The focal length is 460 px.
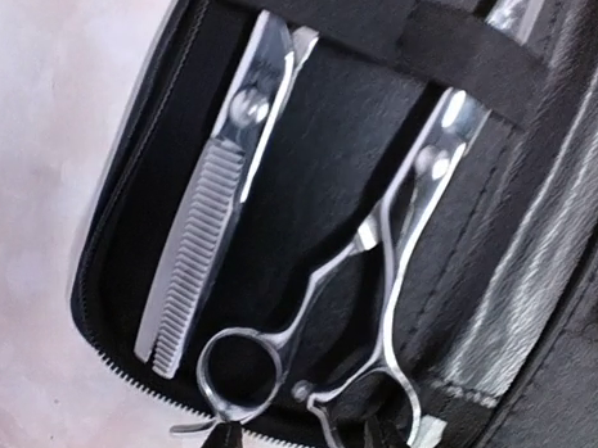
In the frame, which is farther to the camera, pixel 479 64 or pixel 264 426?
pixel 264 426

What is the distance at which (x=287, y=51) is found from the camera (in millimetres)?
95

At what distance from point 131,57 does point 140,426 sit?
113 millimetres

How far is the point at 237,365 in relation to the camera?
11.5 centimetres

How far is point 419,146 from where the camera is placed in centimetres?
10.1

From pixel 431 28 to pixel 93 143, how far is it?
0.301ft

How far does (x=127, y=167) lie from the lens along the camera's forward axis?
99mm

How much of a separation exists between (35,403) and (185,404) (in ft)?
0.224

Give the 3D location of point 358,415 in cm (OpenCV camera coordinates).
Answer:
(1.6, 5.2, 11.6)

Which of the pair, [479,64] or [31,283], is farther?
[31,283]

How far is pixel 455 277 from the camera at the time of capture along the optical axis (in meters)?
0.108

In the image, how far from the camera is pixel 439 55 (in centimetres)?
9.4

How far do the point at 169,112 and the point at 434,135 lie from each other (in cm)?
6.1

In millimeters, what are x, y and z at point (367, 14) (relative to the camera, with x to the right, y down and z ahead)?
(15, -46, 92)

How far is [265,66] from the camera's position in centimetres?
9.6

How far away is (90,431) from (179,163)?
101 mm

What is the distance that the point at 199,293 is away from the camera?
10.5 cm

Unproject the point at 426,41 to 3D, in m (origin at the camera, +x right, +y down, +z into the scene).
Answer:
(0.029, -0.041, 0.094)

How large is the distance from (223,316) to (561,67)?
106 mm

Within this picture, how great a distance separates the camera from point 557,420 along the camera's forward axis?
0.107 metres
